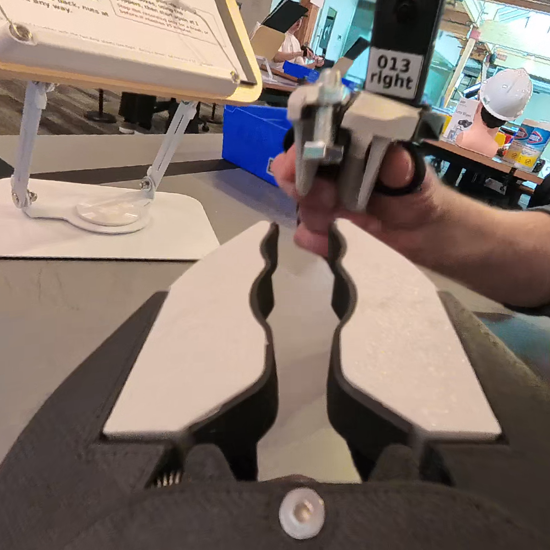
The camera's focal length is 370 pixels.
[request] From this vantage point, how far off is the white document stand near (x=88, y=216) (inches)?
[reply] approx. 15.7 in
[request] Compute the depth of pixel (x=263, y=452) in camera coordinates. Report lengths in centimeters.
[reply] approx. 23.9 cm
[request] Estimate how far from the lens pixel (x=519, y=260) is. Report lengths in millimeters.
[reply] approx. 361 mm
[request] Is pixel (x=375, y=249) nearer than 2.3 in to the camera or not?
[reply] no
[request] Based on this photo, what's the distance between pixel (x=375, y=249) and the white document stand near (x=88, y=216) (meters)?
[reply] approx. 0.371 m
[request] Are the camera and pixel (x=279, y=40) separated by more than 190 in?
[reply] no
